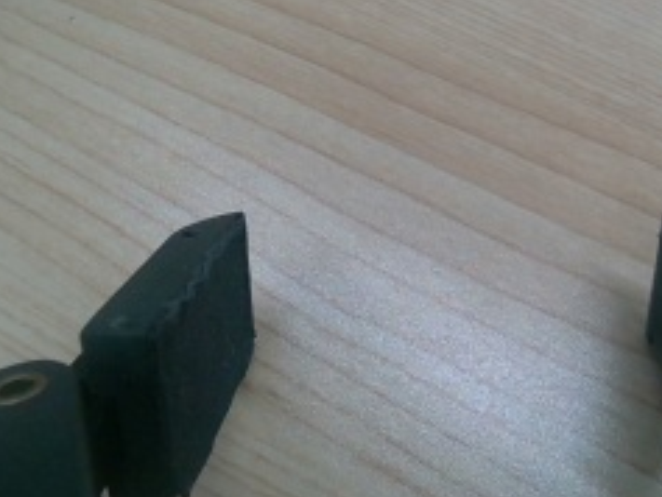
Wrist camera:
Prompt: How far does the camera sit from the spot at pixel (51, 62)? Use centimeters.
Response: That's 14.7 cm.

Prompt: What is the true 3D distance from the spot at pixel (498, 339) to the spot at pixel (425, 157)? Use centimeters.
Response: Best guess: 4.1 cm.

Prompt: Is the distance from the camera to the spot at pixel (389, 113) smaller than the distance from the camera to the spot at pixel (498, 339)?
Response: no

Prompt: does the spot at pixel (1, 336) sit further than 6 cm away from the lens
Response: yes

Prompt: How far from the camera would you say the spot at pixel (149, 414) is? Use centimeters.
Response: That's 6.8 cm.

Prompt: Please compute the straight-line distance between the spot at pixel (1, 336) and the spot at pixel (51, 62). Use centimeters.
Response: 6.6 cm or so.

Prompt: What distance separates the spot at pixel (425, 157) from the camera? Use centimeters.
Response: Depth: 12.5 cm.

